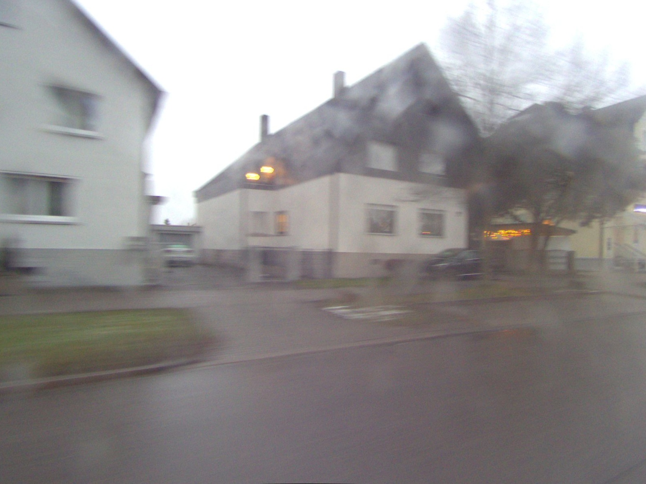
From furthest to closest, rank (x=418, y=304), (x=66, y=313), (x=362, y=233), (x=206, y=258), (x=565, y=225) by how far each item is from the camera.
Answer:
(x=565, y=225) → (x=206, y=258) → (x=362, y=233) → (x=418, y=304) → (x=66, y=313)

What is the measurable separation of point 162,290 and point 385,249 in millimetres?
10554

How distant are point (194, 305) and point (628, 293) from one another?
1483 centimetres

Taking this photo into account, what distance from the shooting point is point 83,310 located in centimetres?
745

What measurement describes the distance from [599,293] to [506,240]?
15601 mm

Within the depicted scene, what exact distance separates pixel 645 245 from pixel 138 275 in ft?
119

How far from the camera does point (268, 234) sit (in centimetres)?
2268

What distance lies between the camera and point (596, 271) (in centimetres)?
2402

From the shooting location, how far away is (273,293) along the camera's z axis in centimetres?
1118

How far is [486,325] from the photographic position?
826 cm

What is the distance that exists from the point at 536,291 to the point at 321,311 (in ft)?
27.8

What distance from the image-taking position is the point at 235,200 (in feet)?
73.4

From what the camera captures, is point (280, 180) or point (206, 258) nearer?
point (280, 180)

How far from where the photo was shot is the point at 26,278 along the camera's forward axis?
36.7ft

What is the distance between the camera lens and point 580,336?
23.9 ft

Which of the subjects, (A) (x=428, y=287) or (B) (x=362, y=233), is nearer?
(A) (x=428, y=287)

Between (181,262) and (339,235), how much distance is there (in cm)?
1078

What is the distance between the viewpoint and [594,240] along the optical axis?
28872 mm

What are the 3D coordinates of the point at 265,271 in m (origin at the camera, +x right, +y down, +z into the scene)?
(-2.63, 1.30, 18.16)

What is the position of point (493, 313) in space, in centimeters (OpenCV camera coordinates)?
(400, 161, 944)

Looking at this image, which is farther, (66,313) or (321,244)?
(321,244)

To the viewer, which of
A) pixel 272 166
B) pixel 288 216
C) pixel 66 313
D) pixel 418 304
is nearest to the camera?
pixel 66 313

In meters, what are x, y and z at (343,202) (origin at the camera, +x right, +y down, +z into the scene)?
(0.88, -1.67, 17.32)
